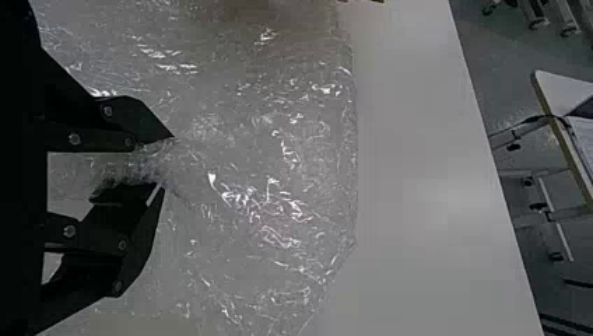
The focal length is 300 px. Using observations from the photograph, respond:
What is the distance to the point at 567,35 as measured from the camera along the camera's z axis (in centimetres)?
296.1

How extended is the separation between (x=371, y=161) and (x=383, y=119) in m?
0.063

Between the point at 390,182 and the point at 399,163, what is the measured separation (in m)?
0.030

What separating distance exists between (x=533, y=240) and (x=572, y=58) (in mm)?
2231

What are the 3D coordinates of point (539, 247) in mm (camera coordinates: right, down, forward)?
(1332, 449, 1681)

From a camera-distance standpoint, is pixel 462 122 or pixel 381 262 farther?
pixel 462 122

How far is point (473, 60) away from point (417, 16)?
2.027 m

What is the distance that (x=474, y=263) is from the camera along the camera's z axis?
33.7 centimetres

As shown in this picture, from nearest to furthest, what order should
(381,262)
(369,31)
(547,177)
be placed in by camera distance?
(381,262) < (369,31) < (547,177)

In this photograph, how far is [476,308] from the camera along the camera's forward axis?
31.6 centimetres

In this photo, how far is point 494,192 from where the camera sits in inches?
15.59

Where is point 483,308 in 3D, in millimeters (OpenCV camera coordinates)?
(194, 151, 320)

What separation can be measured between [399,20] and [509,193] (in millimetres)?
1676

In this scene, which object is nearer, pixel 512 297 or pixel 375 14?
pixel 512 297

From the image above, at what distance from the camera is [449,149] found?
1.273 feet

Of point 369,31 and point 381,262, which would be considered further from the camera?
point 369,31

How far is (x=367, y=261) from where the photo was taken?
28.1cm

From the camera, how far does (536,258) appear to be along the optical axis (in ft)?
5.380

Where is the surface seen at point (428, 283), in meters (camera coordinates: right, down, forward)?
(0.128, 0.117, 0.302)

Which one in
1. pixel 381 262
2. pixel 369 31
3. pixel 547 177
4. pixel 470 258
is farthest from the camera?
pixel 547 177

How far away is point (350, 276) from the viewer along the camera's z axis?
0.268m

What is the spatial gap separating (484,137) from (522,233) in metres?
1.619

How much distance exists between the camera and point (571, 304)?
1619mm
